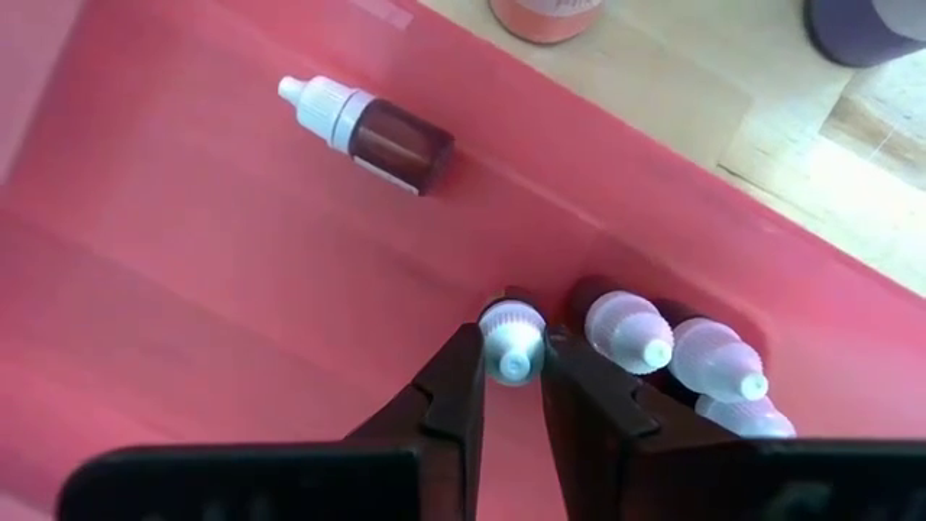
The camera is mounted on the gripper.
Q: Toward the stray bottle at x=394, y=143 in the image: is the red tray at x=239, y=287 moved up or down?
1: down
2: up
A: 2
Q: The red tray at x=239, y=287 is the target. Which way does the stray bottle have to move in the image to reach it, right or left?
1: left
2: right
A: 1
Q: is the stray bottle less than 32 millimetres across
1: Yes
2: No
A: 1
